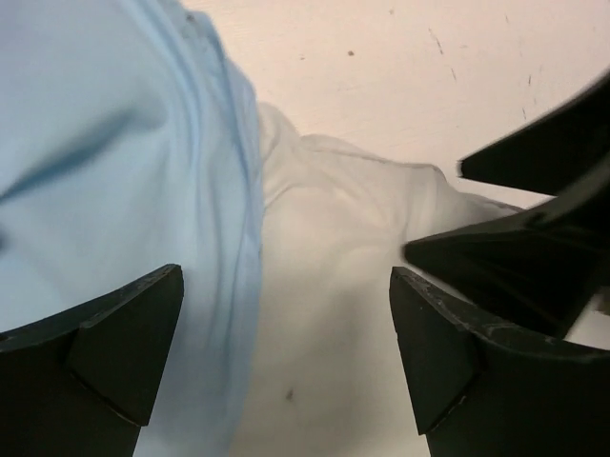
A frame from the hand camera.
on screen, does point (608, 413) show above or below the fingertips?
below
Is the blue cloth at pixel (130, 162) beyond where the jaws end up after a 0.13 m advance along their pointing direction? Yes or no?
no
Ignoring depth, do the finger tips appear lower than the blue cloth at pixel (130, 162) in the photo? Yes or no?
yes
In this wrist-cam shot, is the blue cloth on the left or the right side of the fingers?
left
